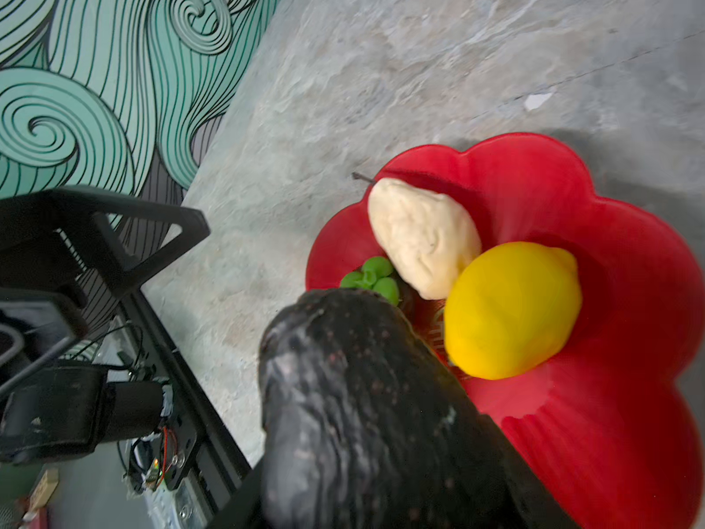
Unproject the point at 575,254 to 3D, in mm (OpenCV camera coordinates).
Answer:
(133, -6, 162)

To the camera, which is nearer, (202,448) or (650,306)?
(650,306)

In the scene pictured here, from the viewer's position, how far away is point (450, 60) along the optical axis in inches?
11.51

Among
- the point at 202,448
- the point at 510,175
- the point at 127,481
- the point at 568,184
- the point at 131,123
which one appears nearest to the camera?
the point at 568,184

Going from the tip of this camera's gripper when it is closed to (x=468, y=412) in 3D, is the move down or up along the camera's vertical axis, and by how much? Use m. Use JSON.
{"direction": "up", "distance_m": 0.019}

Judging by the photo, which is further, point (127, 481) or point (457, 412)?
point (127, 481)

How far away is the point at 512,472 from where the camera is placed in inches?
2.54

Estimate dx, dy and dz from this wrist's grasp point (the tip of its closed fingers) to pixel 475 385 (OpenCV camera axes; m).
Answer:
(0.076, 0.030, 0.106)

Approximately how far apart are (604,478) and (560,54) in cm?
28.0

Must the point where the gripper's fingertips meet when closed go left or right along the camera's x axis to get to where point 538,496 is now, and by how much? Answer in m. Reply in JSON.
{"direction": "right", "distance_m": 0.028}

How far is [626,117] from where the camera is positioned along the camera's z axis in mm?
182

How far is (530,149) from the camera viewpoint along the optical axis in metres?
0.171

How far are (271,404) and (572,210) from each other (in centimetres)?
18.0

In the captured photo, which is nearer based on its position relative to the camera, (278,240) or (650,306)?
(650,306)

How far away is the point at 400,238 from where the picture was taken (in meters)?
0.192

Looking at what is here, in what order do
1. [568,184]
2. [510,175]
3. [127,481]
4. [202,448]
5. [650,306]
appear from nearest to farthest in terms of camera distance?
[650,306] < [568,184] < [510,175] < [202,448] < [127,481]

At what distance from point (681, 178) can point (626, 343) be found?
0.109m

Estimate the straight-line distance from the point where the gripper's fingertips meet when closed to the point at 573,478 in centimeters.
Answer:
12.2

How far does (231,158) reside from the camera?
532 millimetres

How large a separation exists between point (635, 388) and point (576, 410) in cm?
3.8

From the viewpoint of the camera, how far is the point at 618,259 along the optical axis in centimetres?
14.0

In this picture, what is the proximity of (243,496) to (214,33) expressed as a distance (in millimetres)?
735

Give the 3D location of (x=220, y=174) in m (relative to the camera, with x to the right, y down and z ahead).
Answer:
(-0.220, -0.144, 0.538)

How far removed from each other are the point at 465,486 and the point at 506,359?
0.115 meters

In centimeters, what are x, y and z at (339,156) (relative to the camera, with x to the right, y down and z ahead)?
(-1.3, -12.2, 36.1)

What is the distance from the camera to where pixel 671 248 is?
0.118 metres

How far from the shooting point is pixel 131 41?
533 mm
